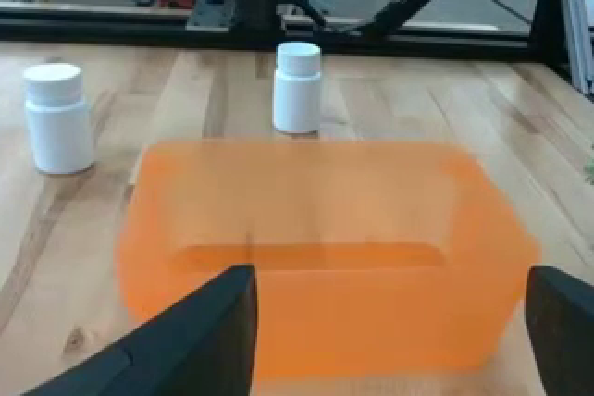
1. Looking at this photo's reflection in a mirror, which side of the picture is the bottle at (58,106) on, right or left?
Right.
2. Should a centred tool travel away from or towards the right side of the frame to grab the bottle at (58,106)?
Away from.
